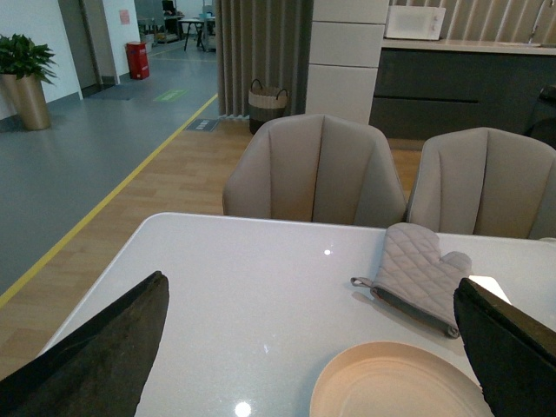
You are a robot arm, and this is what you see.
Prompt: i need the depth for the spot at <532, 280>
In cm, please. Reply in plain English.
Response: The estimated depth of the spot at <532, 280> from the camera is 63.3 centimetres.

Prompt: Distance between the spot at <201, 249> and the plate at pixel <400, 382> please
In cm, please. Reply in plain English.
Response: The vector from the spot at <201, 249> to the plate at pixel <400, 382> has a length of 42.7 centimetres.

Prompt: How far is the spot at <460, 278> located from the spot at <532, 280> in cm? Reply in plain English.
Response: The distance from the spot at <460, 278> to the spot at <532, 280> is 16.6 centimetres.

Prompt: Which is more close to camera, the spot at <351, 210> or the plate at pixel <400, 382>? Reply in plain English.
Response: Looking at the spot at <351, 210> and the plate at pixel <400, 382>, what sits nearer the lens is the plate at pixel <400, 382>.

